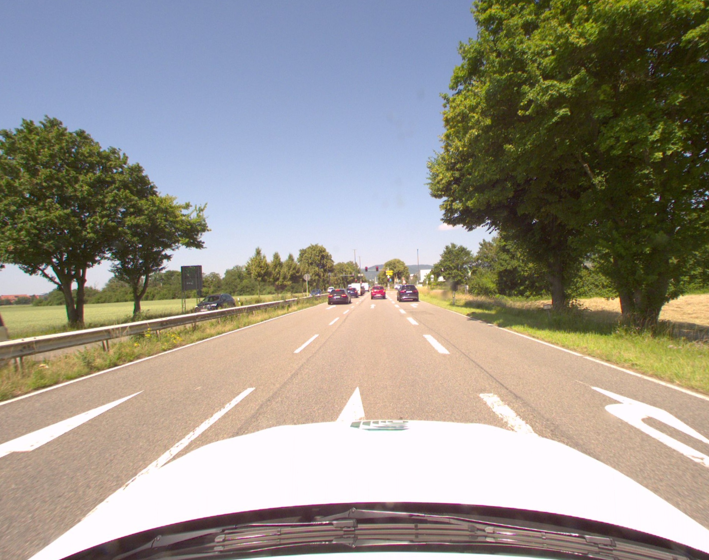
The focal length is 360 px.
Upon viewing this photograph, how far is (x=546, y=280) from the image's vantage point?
1729 cm

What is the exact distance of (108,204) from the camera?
23.8 meters

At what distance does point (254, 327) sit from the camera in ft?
47.4

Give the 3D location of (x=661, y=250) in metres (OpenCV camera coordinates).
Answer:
(8.91, -0.85, 9.84)

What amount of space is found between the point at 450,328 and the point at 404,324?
2.19 m

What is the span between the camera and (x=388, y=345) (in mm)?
8857

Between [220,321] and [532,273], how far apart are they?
38465mm

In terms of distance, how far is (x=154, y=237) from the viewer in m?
27.4

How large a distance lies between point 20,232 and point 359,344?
22098 millimetres

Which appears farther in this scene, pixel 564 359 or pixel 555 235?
pixel 555 235

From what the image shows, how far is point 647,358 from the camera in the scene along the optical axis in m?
6.43

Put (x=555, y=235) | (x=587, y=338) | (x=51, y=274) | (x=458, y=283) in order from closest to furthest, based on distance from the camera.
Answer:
(x=587, y=338), (x=555, y=235), (x=51, y=274), (x=458, y=283)

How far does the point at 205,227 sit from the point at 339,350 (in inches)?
1067

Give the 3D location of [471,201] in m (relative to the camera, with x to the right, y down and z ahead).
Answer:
(3.88, -2.54, 11.55)

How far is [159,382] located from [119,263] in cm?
2690

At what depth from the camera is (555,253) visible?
16.9m

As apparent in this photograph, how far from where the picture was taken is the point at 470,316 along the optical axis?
54.0 feet

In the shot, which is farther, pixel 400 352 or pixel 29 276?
pixel 29 276

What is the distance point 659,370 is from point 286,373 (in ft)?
20.3

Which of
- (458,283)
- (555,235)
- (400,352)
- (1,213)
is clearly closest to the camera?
(400,352)

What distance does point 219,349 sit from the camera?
9096 millimetres

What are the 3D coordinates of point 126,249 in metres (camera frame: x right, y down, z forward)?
(-16.87, -2.19, 27.67)

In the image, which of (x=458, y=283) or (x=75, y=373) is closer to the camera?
(x=75, y=373)
